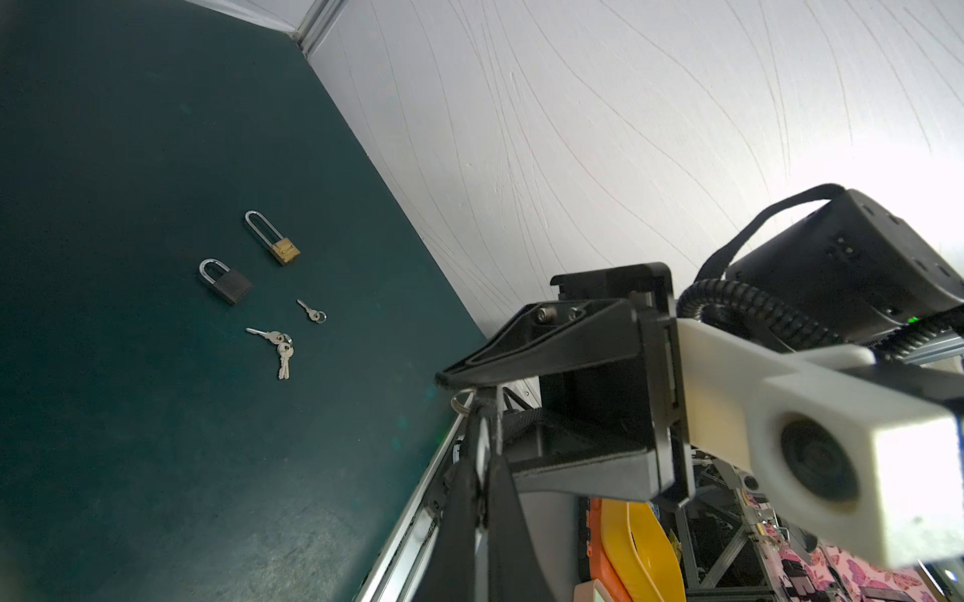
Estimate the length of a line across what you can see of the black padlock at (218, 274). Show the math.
True size: about 5.5 cm
Edges: (202, 261), (243, 295)
Apparent size = sqrt((243 - 202)^2 + (295 - 261)^2) = 53 px
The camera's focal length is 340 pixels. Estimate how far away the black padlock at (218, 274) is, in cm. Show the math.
Distance from the camera = focal length * true size / apparent size = 340 * 5.5 / 53 = 35.3 cm
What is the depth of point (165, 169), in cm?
37.4
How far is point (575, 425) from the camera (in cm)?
16.8
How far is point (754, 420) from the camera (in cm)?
9.6
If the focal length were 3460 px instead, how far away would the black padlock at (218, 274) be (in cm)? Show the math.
Distance from the camera = focal length * true size / apparent size = 3460 * 5.5 / 53 = 359.1 cm
